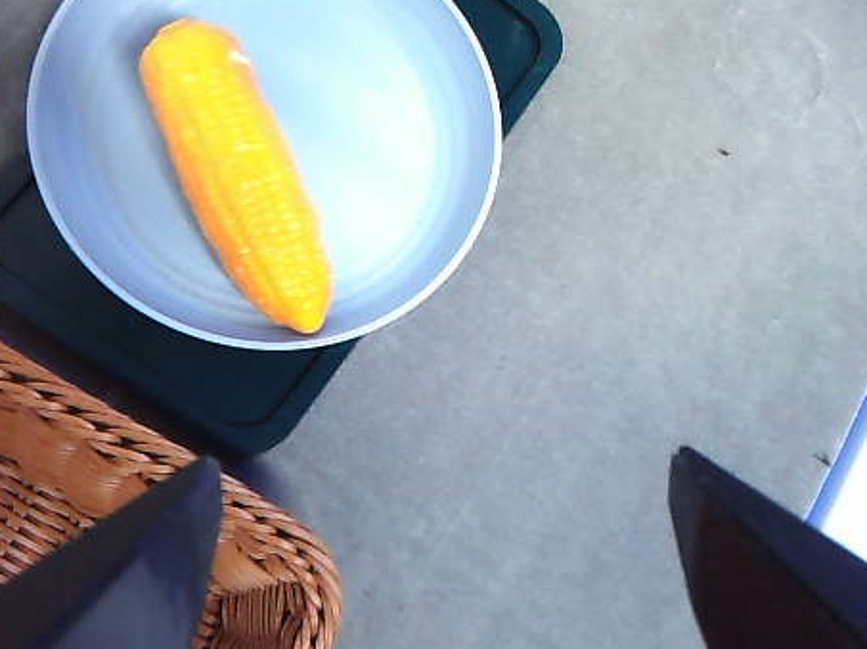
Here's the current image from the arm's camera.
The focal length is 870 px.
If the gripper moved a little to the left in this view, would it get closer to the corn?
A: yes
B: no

A

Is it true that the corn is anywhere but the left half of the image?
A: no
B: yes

A

